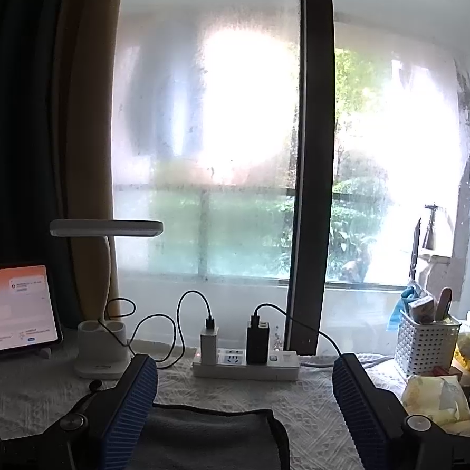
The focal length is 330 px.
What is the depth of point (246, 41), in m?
0.636
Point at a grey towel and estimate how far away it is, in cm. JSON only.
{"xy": [209, 463], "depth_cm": 33.2}
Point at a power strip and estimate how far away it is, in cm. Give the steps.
Pixel: (282, 363)
Opposite edges: (192, 362), (299, 366)
Size in pixels = sqrt((299 - 192)**2 + (366 - 362)**2) = 107 px
True size ~ 18.9 cm
Depth = focal length * true size / size in pixels = 330 * 18.9 / 107 = 58.3 cm
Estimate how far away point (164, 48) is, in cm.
63.8
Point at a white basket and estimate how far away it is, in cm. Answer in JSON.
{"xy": [426, 346], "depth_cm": 50.1}
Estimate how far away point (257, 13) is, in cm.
61.7
